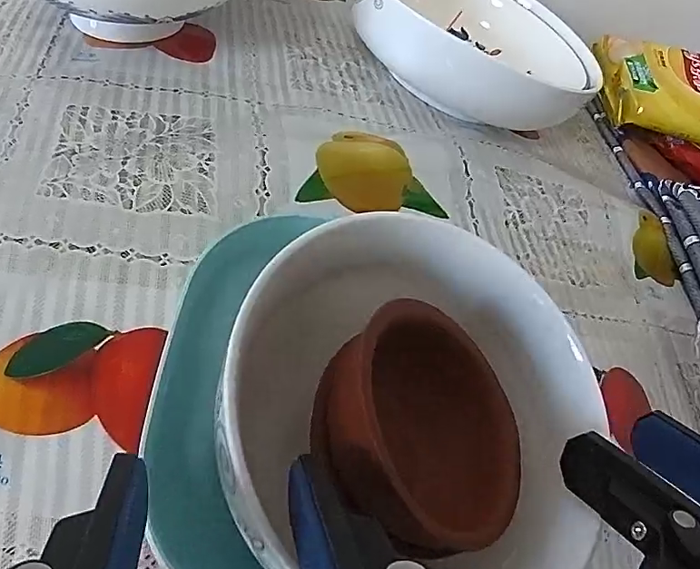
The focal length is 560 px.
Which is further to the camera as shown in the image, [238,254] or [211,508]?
[238,254]

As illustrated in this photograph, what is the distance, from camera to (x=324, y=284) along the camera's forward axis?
0.159m

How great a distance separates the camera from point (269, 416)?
136mm

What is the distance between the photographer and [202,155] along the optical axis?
26.0 centimetres

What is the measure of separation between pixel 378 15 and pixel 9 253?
24.4 centimetres

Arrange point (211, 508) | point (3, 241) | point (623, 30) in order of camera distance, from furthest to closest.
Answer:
point (623, 30), point (3, 241), point (211, 508)

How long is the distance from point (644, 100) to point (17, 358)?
494 mm

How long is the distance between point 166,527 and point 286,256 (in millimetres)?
75

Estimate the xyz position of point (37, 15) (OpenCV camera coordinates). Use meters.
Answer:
(-0.189, -0.181, 0.290)

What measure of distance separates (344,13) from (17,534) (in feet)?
1.361

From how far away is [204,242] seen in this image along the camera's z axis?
0.230 metres

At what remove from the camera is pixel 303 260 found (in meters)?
0.149

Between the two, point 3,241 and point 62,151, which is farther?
point 62,151

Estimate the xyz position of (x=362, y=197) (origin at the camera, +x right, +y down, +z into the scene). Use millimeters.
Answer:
(7, -43, 278)

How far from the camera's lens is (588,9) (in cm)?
48.8

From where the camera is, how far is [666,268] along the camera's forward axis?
378 millimetres

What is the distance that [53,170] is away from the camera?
224 millimetres

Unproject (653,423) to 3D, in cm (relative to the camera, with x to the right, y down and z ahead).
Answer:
(10.7, 4.4, 16.9)

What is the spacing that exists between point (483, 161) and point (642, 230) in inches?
5.80

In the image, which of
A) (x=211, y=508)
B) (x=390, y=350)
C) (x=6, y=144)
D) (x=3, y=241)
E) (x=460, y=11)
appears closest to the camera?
(x=211, y=508)

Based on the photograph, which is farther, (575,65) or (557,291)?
(575,65)

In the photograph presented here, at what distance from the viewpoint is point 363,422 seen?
0.123m

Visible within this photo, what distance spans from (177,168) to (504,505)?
0.199 m
